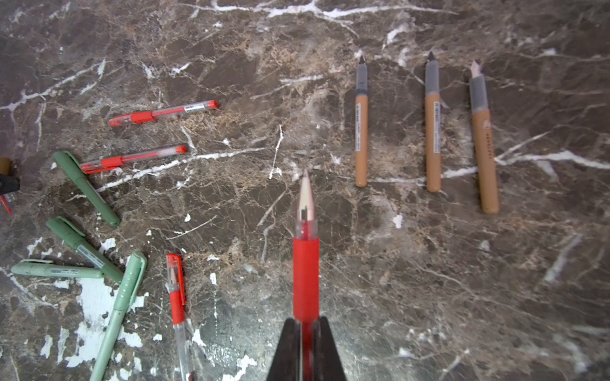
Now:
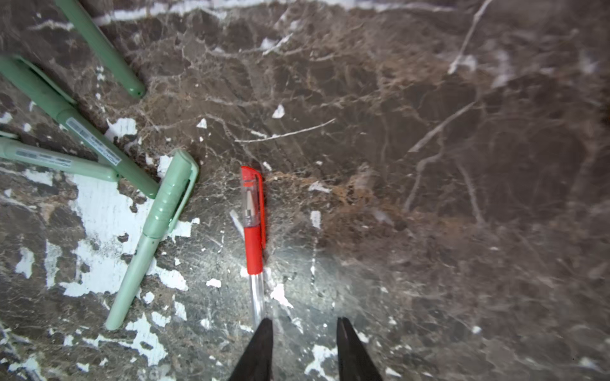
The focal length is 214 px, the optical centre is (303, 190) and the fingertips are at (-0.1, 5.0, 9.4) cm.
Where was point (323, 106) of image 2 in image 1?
[209, 210]
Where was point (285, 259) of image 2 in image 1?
[198, 310]
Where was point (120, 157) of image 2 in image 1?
[104, 262]
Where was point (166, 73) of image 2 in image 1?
[131, 209]
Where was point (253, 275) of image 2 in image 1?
[177, 325]
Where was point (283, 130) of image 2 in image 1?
[190, 228]
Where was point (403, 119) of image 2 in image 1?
[251, 208]
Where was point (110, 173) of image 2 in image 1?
[98, 273]
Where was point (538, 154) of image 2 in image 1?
[326, 211]
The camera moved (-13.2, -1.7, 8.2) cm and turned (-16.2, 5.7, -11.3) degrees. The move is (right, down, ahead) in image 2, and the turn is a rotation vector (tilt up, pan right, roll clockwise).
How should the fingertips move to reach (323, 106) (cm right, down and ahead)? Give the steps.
In image 1: (209, 210)
Lens distortion: small
Corrected for the turn = (209, 210) rotated by (16.2, -5.7, 11.3) degrees = (183, 126)
Parallax in x = 183 - 323 = -140 px
Pixels from centre = 183 - 303 = -120 px
Depth = (focal length * move right - pixels from centre * move ahead) / parallax = (214 * (-13.2) - (-120) * 8.2) / (-140) = (-2824.8 - (-984)) / (-140) = -1840.8 / (-140) = 13.1 cm
Right of the camera: about 1.2 cm
Down from the camera: about -4.8 cm
Offset = (right, down, depth) - fingertips = (1.2, -4.8, 13.1) - (-0.1, 5.0, 9.4) = (1.3, -9.8, 3.7) cm
Would closing now pinch that exact spot? no
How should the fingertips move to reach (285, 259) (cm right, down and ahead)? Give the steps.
In image 1: (198, 310)
Lens distortion: small
Corrected for the turn = (198, 310) rotated by (16.2, -5.7, 11.3) degrees = (167, 221)
Parallax in x = 167 - 285 = -118 px
Pixels from centre = 167 - 303 = -136 px
Depth = (focal length * move right - pixels from centre * move ahead) / parallax = (214 * (-13.2) - (-136) * 8.2) / (-118) = (-2824.8 - (-1115.2)) / (-118) = -1709.6 / (-118) = 14.5 cm
Right of the camera: about -1.2 cm
Down from the camera: about 4.3 cm
Offset = (right, down, depth) - fingertips = (-1.2, 4.3, 14.5) - (-0.1, 5.0, 9.4) = (-1.1, -0.7, 5.1) cm
Would closing now pinch that exact spot? no
